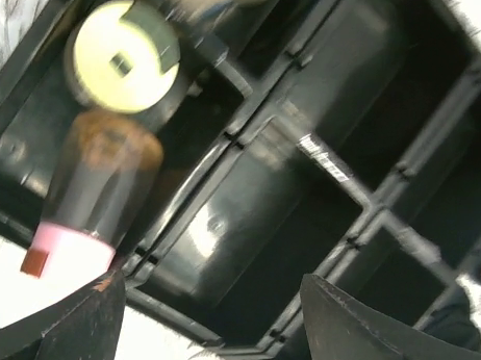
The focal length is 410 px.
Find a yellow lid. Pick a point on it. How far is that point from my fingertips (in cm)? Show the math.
Where the fingertips would meet: at (211, 283), depth ≈ 14.9 cm
Yellow lid: at (125, 47), depth ≈ 18.5 cm
Forward = object depth - fingertip depth = 18.5 - 14.9 = 3.6 cm
Right of the fingertips ≈ -4.0 cm
Down from the fingertips ≈ -10.3 cm
Total distance = √(forward² + right² + down²) = √(3.6² + (-4.0)² + (-10.3)²) = 11.6 cm
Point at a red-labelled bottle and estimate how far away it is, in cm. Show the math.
Location: (111, 157)
Opposite edges: (58, 282), (127, 119)
Size in the image = √((127 - 58)² + (282 - 119)²) = 177 px
Actual size ≈ 10.6 cm
Depth = focal length × actual size / size in the image = 410 × 10.6 / 177 = 24.6 cm
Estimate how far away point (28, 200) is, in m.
0.30
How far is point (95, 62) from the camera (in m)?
0.18
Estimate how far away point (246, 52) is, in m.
0.30
